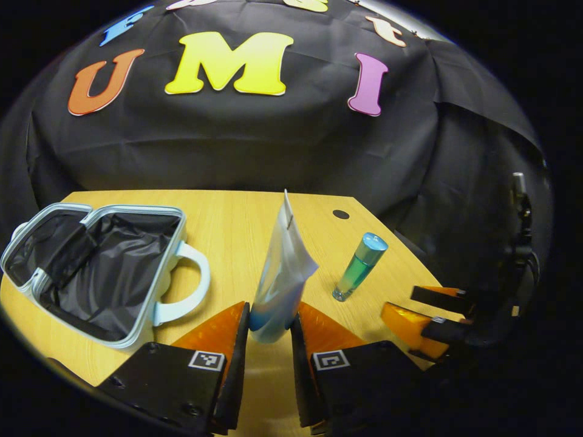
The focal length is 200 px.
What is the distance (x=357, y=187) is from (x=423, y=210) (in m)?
0.386

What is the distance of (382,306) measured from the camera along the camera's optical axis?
297mm

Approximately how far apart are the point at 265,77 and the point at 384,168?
58.3cm

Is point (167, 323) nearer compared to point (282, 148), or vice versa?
point (167, 323)

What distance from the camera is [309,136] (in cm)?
58.3

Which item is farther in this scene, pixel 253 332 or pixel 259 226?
pixel 259 226

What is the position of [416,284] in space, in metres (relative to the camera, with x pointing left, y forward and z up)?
(-0.293, 0.356, -0.167)

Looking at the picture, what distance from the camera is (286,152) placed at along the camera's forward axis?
597 millimetres

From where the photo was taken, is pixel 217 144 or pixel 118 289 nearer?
pixel 118 289

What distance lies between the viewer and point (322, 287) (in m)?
0.326

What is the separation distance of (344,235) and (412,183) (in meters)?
0.579

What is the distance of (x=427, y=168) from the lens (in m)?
0.743

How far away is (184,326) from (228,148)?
0.541 m

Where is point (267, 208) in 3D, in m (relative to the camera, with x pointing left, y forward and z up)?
(0.068, 0.549, 0.033)

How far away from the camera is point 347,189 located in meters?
0.741

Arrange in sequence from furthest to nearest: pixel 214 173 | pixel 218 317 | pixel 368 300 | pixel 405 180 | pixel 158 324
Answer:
1. pixel 405 180
2. pixel 214 173
3. pixel 368 300
4. pixel 158 324
5. pixel 218 317

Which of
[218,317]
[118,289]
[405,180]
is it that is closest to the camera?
[218,317]

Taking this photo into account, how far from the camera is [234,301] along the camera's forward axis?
0.265 m

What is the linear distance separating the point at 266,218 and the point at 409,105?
0.777 metres

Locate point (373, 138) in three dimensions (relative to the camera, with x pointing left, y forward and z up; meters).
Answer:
(-0.316, 0.631, 0.339)

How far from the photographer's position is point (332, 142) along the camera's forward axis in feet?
2.019

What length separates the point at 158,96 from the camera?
0.364m

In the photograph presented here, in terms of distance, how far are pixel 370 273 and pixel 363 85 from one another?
2.234 feet
